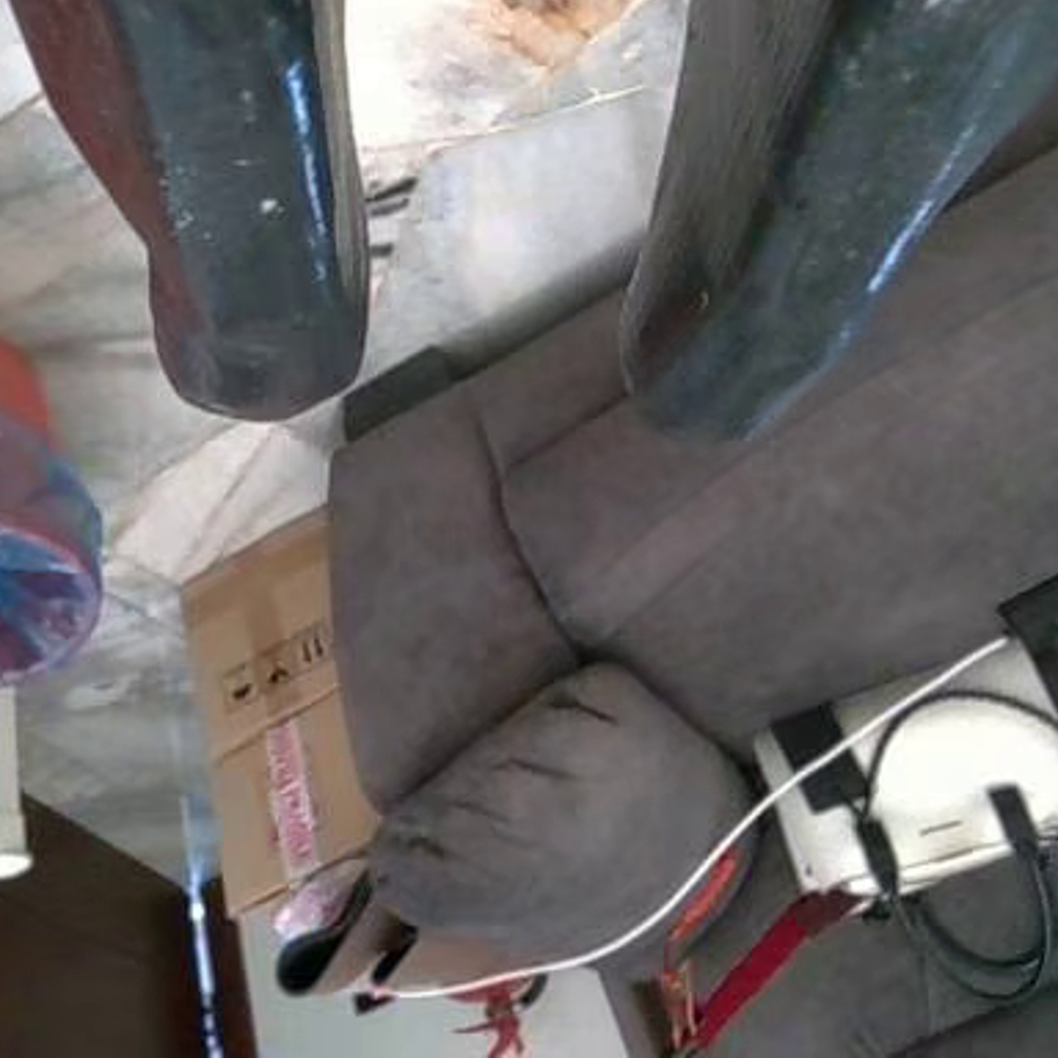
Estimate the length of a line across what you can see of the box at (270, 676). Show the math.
Physical size ≈ 39.7 cm
Edges: (250, 549), (304, 878)
Apparent size = √((304 − 250)² + (878 − 549)²) = 333 px
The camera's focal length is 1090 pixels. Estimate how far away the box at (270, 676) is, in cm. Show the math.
Distance = focal length × physical size / apparent size = 1090 × 39.7 / 333 = 129.9 cm
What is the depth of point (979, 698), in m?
1.030
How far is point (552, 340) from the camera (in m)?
1.090
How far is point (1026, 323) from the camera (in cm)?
84.1
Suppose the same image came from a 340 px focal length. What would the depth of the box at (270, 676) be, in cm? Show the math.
Distance = focal length × physical size / apparent size = 340 × 39.7 / 333 = 40.5 cm
